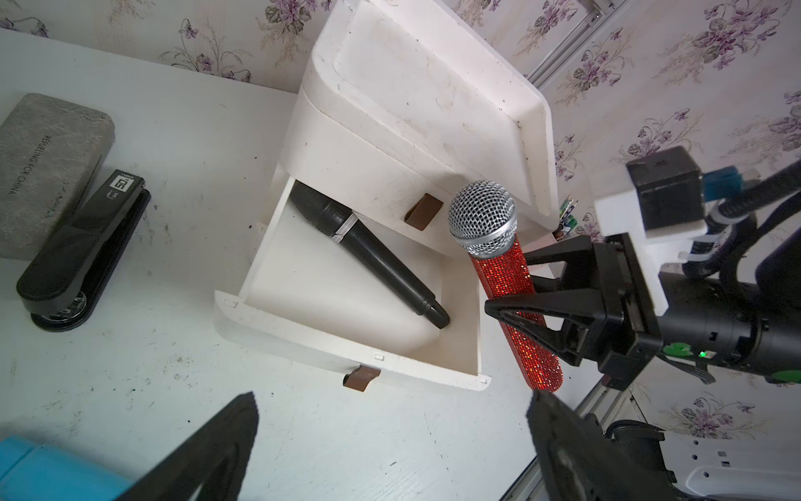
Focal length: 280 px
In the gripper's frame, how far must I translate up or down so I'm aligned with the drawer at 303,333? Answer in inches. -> The up/down offset of the drawer at 303,333 from the tool axis, in the tool frame, is 2.2 in down.
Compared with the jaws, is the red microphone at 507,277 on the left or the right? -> right
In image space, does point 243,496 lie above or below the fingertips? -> In the photo, point 243,496 is below the fingertips.
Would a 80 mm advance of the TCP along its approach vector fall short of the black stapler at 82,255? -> yes
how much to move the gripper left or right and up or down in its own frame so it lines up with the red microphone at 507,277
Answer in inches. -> To line the gripper up with the red microphone at 507,277 in its own frame, it should move 3.5 in right and 1.3 in down.
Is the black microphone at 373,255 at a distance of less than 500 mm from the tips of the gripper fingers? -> yes
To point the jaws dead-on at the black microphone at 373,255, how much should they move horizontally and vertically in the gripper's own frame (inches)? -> In the tool frame, pointing the fingers straight at the black microphone at 373,255 calls for a shift of 1.0 in left and 2.6 in down.
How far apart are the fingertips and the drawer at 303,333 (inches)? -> It's 5.0 in.
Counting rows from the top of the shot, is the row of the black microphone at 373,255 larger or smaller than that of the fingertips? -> The row number is smaller for the black microphone at 373,255.
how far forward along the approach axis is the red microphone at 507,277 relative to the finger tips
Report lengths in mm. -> Close to 128 mm.
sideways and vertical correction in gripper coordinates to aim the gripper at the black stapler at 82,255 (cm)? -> In the tool frame, pointing the fingers straight at the black stapler at 82,255 calls for a shift of 26.4 cm left and 2.5 cm down.
